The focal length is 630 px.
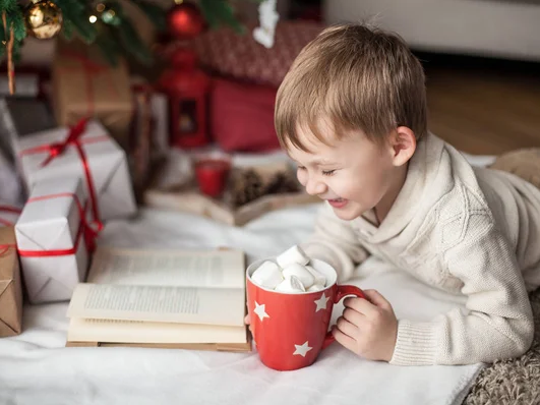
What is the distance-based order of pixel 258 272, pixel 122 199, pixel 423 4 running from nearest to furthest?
1. pixel 258 272
2. pixel 122 199
3. pixel 423 4

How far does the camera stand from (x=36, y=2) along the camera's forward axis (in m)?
1.04

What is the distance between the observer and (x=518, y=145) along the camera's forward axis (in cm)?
187

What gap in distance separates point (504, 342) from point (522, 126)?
132 cm

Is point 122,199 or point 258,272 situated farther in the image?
point 122,199

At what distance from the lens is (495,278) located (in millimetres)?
850

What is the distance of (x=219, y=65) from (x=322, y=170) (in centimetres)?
114

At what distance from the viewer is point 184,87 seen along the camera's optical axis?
5.70 ft

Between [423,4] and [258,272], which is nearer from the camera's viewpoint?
[258,272]

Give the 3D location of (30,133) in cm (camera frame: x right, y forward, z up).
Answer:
(-57, 150, 16)

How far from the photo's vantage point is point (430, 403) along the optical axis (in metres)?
0.82

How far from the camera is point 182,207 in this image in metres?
1.40

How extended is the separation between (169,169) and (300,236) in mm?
500

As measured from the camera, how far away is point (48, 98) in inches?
69.3

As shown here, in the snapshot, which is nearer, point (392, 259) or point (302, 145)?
point (302, 145)

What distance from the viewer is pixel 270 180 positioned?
1486mm

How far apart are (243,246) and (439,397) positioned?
54 cm

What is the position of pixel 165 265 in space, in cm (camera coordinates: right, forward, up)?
(-18, 109, -11)

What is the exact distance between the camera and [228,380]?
861mm

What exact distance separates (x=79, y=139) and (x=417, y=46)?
1.39m

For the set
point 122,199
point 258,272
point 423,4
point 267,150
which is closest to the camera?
point 258,272

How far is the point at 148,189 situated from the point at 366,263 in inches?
22.6

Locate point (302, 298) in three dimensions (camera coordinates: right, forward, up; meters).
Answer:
(0.04, 0.77, -0.12)
